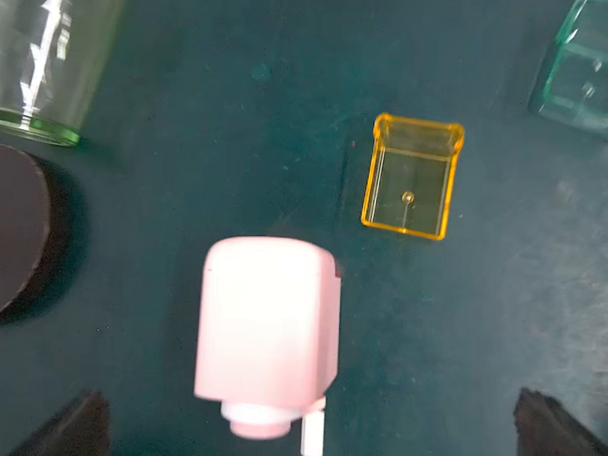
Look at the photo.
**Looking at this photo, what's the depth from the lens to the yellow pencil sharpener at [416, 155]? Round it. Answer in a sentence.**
By my estimate, the yellow pencil sharpener at [416, 155] is 10 inches from the camera.

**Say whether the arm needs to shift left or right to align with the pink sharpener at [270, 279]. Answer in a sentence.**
In this image, the pink sharpener at [270, 279] sits on the gripper's left.

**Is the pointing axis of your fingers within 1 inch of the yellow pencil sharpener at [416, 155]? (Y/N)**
N

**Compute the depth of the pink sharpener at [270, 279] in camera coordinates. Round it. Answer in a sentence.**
The distance between the lens and the pink sharpener at [270, 279] is 7 inches.

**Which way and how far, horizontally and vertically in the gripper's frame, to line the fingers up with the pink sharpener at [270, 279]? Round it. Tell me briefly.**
Go 1 inch left and 1 inch down.

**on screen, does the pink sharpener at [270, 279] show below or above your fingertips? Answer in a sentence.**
The pink sharpener at [270, 279] appears above the fingertips in the picture.

